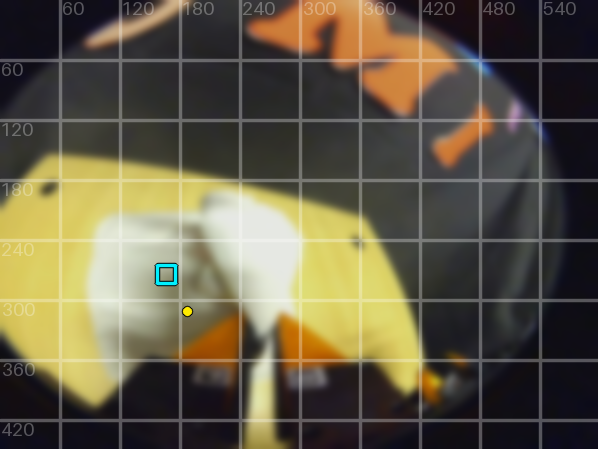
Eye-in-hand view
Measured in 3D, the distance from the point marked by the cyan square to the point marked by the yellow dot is 4.8 cm.
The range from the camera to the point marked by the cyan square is 15.5 cm.
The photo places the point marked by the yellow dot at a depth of 13.8 cm.
